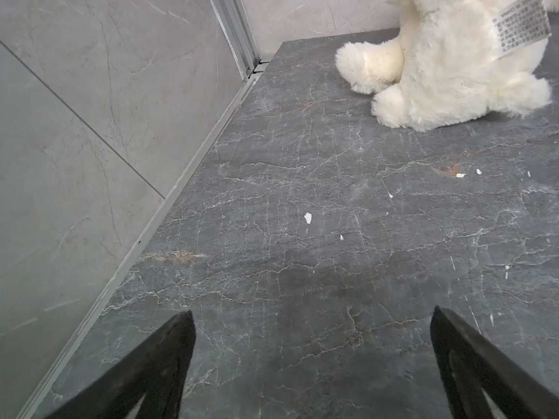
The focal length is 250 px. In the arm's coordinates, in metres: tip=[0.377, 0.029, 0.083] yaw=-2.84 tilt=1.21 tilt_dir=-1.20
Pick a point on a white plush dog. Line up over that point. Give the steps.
White plush dog: at (454, 57)
Spot straight below the gripper: (335, 362)
Error right in the picture: about 0.108 m
Error up in the picture: about 0.159 m
Picture right, in the arm's axes = (cos(yaw), sin(yaw)) = (cos(-2.84), sin(-2.84)) = (-0.955, -0.297)
Picture up, in the arm's axes = (-sin(yaw), cos(yaw)) = (0.297, -0.955)
Move = error right * picture right + error up * picture up = 0.108 * (-0.955, -0.297) + 0.159 * (0.297, -0.955) = (-0.056, -0.184) m
Target = tip + move = (0.377, 0.029) + (-0.056, -0.184) = (0.321, -0.155) m
Distance to move = sqrt((-0.056)^2 + (-0.184)^2) = 0.192 m
Lined up before moving (within 0.02 m)? 0.192 >= 0.02, so no
